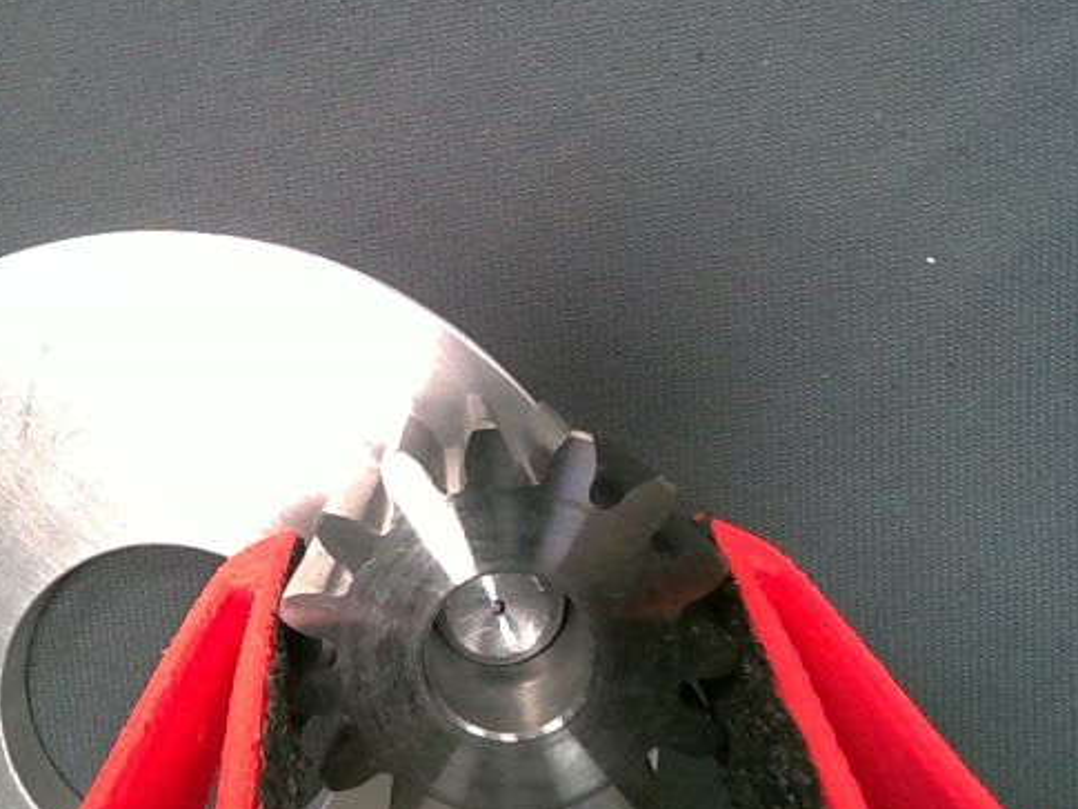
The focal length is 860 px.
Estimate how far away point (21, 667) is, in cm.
11.9
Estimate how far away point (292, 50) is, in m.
0.112
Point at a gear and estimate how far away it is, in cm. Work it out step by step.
Position in the image: (523, 636)
Edge pixels: (392, 789), (636, 486)
Size in pixels = √((636 − 392)² + (789 − 486)²) = 389 px
True size ≈ 3.6 cm
Distance = focal length × true size ÷ size in pixels = 860 × 3.6 ÷ 389 = 8.0 cm
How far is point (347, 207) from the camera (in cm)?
11.5
